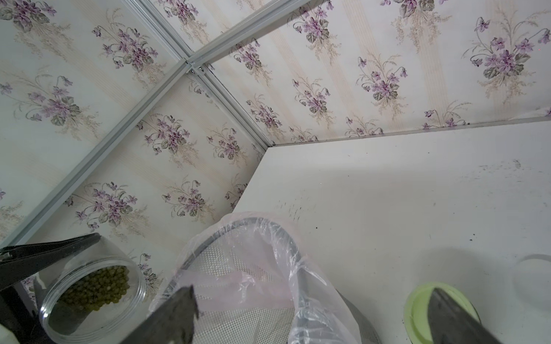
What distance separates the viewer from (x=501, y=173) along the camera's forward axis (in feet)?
1.33

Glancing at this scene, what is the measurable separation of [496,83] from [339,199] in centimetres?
40.7

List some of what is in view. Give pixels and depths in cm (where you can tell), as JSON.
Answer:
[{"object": "loose lid", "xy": [546, 282], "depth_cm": 29.7}, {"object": "open clear jar", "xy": [93, 297]}]

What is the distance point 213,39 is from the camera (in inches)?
28.28

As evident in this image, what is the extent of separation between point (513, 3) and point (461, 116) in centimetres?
22.9

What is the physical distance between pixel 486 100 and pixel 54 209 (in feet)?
3.15

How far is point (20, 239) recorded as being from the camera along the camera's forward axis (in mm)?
581

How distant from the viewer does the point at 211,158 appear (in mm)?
884

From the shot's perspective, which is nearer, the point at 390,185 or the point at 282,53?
the point at 390,185

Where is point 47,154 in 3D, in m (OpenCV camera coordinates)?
(-0.497, -0.038, 0.622)

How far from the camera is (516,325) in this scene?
0.30 m

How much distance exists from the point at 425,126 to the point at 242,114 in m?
0.61

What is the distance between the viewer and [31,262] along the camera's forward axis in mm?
262

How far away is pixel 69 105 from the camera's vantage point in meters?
0.64

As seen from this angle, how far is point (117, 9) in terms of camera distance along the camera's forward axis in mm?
692

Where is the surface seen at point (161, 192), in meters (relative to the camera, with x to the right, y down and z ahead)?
(-0.326, 0.054, 0.780)

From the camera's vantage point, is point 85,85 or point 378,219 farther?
point 85,85
